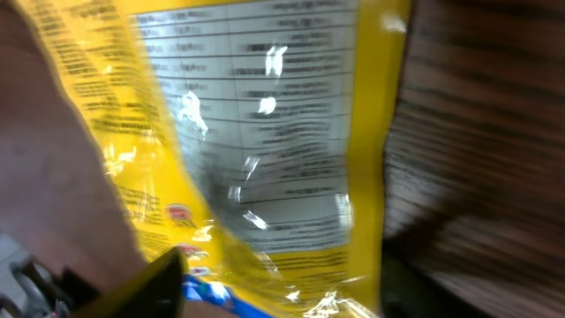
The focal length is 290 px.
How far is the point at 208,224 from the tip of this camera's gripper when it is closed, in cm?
3.1

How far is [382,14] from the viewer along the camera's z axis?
6.0 cm

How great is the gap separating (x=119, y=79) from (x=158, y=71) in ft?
0.08

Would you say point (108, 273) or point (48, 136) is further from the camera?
point (108, 273)

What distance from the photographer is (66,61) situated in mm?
101

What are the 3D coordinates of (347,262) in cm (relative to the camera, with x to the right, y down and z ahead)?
(2.2, 3.4, 9.3)

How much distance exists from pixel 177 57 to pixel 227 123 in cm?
2.1

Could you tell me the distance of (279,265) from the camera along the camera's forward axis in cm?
9.9

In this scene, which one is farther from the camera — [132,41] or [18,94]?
[18,94]

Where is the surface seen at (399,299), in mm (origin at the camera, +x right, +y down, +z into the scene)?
(32, 38, 76)

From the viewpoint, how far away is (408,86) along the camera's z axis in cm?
6.8

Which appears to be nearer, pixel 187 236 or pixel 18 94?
pixel 187 236

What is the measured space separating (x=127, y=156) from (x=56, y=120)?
92 millimetres

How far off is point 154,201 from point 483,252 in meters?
0.11

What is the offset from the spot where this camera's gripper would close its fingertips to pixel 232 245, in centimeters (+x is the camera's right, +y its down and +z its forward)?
(-1.7, -0.3, 0.9)

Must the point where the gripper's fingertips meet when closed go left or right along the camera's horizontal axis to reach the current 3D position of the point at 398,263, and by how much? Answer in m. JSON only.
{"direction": "right", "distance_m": 0.033}

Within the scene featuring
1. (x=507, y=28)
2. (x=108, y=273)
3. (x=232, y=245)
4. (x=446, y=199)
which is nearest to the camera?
(x=507, y=28)

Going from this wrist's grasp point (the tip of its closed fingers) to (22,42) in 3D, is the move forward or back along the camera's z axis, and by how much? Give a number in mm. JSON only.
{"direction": "forward", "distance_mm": 47}

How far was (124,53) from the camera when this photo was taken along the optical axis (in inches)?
3.32

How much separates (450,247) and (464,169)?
0.03m

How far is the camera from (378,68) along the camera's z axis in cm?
6.7

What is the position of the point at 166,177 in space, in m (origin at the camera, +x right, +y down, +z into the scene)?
(-0.042, 0.008, 0.107)

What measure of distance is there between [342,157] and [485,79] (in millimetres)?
36

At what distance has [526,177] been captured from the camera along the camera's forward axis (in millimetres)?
66

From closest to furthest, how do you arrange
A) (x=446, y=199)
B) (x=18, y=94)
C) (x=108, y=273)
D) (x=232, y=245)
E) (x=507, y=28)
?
(x=507, y=28), (x=446, y=199), (x=232, y=245), (x=18, y=94), (x=108, y=273)

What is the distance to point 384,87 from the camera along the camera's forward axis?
0.228ft

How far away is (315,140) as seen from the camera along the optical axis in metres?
0.08
